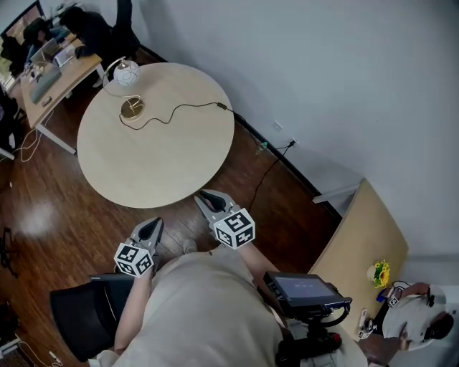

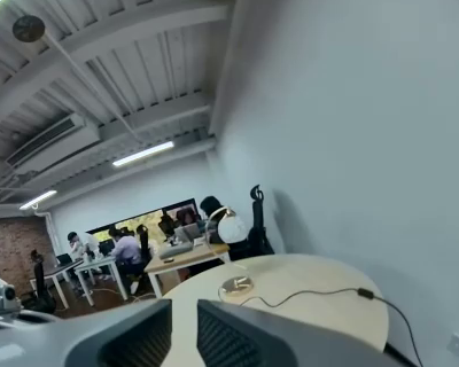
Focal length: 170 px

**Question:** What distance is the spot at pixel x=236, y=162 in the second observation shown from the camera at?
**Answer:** 9.5 feet.

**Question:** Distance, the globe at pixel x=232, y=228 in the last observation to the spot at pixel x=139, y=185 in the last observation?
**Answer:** 12.1 feet.

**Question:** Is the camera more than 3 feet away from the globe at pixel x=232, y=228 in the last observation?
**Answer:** No.

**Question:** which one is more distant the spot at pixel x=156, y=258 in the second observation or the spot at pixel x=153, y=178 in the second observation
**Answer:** The spot at pixel x=153, y=178 in the second observation.

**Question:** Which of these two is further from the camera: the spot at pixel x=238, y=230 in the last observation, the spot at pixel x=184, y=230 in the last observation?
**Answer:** The spot at pixel x=184, y=230 in the last observation.

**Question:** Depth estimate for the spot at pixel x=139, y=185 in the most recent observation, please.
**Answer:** 12.2 feet.

